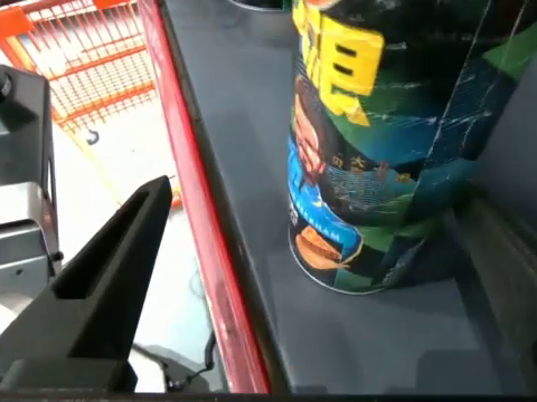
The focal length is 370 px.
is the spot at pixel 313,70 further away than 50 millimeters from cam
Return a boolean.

true

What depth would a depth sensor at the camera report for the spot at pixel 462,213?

117 millimeters

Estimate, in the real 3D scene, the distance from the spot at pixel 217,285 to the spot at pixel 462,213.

142 millimeters

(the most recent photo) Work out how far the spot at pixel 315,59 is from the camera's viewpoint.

99 millimeters

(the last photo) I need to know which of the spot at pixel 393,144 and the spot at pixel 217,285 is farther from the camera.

the spot at pixel 217,285

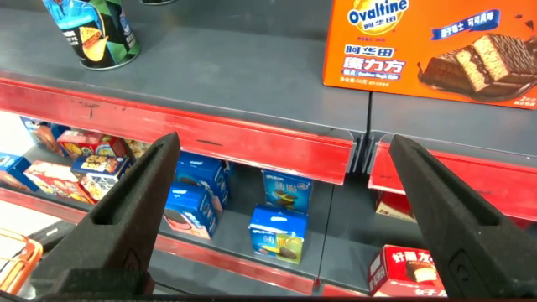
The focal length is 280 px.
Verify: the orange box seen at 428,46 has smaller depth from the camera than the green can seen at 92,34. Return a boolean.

true

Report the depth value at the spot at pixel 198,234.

601 millimeters

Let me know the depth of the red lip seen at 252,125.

242 millimeters

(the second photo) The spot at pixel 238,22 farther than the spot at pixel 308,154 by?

126 millimeters

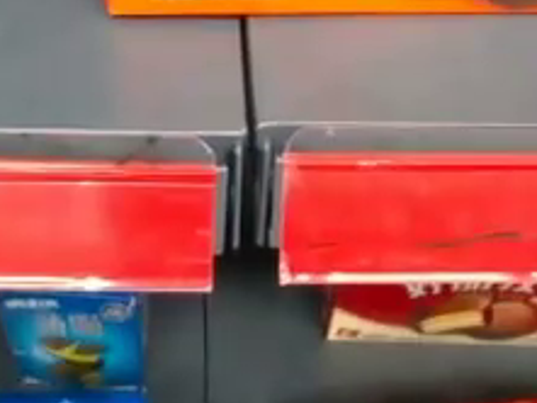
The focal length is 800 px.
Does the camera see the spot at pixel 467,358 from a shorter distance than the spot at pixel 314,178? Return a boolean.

false

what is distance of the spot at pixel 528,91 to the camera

254 millimeters

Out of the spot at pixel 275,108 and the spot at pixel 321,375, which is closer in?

the spot at pixel 275,108

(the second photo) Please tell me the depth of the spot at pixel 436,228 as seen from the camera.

90 millimeters

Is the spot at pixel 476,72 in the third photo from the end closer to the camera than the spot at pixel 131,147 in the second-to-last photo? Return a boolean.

true

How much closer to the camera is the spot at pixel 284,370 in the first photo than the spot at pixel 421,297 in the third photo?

459 millimeters

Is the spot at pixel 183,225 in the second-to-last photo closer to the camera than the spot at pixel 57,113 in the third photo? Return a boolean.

false

